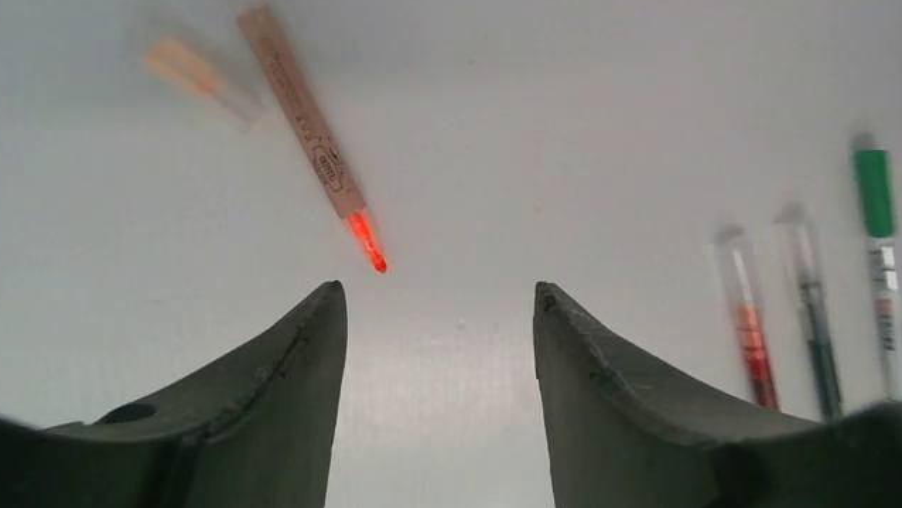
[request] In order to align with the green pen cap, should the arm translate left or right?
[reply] right
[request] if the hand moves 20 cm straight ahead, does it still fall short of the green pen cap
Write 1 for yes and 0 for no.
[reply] 0
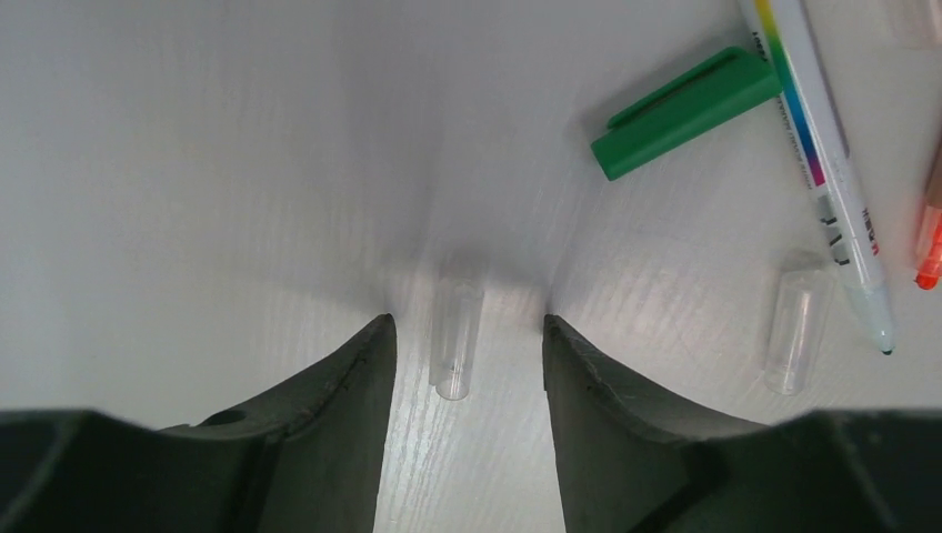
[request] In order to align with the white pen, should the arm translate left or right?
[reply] right
